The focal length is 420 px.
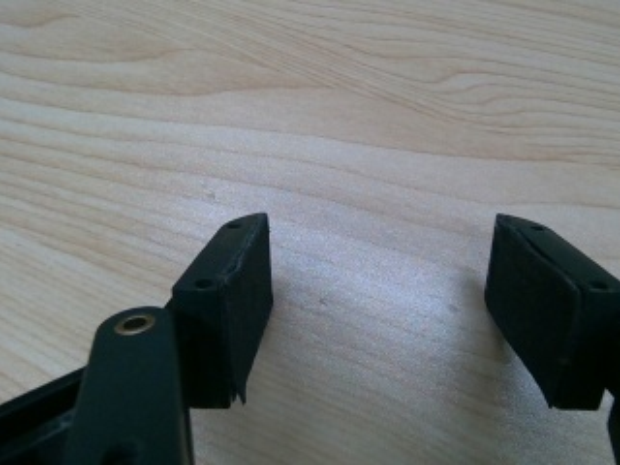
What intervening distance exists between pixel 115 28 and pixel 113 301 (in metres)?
0.114

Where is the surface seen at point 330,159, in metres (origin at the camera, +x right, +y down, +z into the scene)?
(0.007, -0.022, 0.128)

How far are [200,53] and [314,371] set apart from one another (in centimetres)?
12.1

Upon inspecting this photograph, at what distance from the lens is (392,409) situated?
0.093 meters

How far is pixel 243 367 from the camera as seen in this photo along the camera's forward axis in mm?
74

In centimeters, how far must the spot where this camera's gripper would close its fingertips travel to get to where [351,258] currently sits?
0.7

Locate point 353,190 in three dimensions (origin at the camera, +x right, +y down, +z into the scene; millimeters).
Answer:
(13, -12, 122)

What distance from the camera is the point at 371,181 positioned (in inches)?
4.86

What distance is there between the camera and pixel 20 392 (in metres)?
0.102

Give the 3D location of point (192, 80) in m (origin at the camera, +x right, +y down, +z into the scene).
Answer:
(-0.040, -0.053, 0.150)

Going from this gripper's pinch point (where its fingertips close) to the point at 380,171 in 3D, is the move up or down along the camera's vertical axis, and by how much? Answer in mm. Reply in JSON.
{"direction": "up", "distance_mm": 25}

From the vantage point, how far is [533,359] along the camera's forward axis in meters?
0.072

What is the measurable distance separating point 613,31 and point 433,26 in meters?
0.068

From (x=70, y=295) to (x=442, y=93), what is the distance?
126mm

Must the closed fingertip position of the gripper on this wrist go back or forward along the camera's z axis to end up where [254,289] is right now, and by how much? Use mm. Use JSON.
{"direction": "back", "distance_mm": 29}

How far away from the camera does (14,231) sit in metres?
0.124

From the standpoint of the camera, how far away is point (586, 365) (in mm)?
64

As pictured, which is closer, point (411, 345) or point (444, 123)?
point (411, 345)

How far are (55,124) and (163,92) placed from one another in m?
0.036

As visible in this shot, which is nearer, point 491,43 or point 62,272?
point 62,272

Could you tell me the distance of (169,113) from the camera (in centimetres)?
14.3

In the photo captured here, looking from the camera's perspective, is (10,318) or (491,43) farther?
(491,43)

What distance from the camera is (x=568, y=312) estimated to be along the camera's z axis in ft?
0.205

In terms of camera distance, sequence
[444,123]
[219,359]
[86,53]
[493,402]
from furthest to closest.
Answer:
[86,53]
[444,123]
[493,402]
[219,359]

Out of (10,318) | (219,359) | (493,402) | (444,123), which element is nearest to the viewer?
(219,359)

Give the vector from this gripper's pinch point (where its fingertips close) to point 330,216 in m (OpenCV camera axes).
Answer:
(-0.013, -0.011, 0.007)

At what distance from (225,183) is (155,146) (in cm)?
2.8
